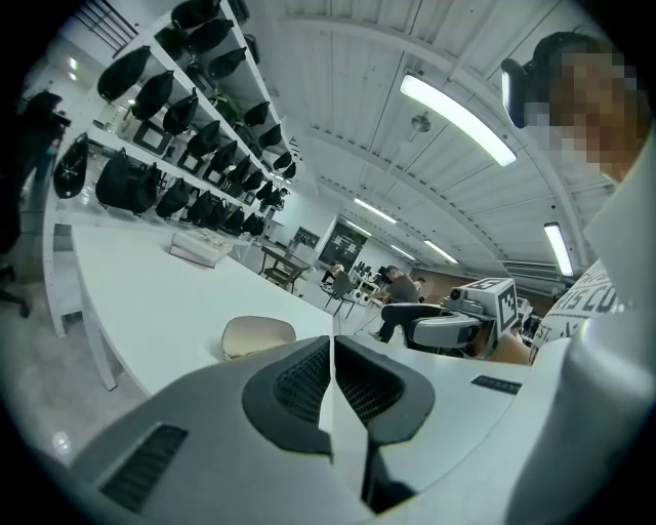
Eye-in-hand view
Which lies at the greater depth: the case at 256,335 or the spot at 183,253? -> the spot at 183,253
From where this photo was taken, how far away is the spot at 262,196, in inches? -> 63.9 in
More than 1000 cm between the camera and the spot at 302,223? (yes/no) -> no
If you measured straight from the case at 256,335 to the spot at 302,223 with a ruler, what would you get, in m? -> 4.080 m
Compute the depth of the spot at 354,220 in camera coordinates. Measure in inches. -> 167.4 in
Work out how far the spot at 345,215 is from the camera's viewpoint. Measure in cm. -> 424.5 cm
